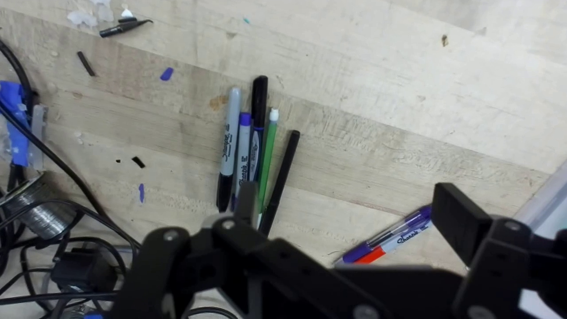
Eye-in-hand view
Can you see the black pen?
yes
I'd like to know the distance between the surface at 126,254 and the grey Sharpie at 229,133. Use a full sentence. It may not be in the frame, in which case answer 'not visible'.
Taking depth into account, the surface at 126,254 and the grey Sharpie at 229,133 are 21.1 cm apart.
